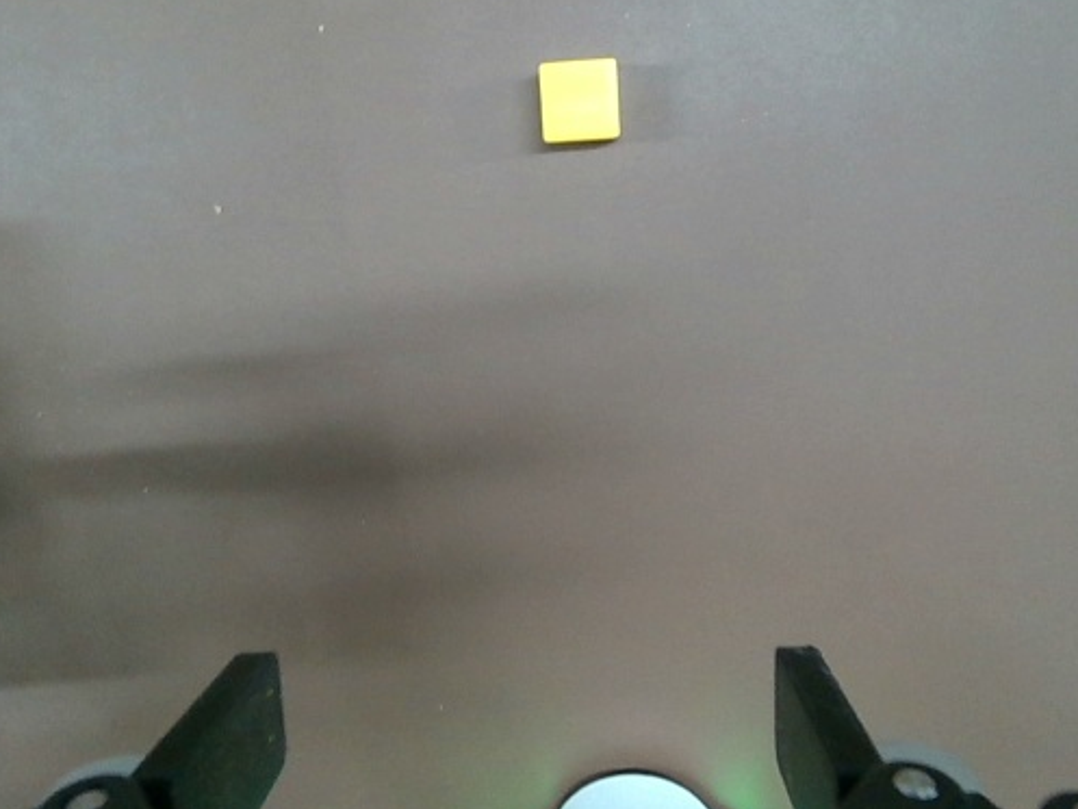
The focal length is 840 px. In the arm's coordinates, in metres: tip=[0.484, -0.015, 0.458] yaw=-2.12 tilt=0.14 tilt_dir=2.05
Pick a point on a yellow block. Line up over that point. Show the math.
Yellow block: at (575, 87)
Spot straight below the gripper: (607, 291)
Offset right in the image: about -0.018 m
Offset up in the image: about 0.139 m
Image right, in the arm's axes = (cos(yaw), sin(yaw)) = (cos(-2.12), sin(-2.12)) = (-0.522, -0.853)
Image up, in the arm's axes = (-sin(yaw), cos(yaw)) = (0.853, -0.522)
Move = offset right * image right + offset up * image up = -0.018 * (-0.522, -0.853) + 0.139 * (0.853, -0.522) = (0.128, -0.057) m
Goal = tip + move = (0.484, -0.015) + (0.128, -0.057) = (0.612, -0.072) m
Length of the move = sqrt(0.128^2 + (-0.057)^2) = 0.140 m
Lined up to begin with (within 0.02 m)? 0.140 >= 0.02, so no
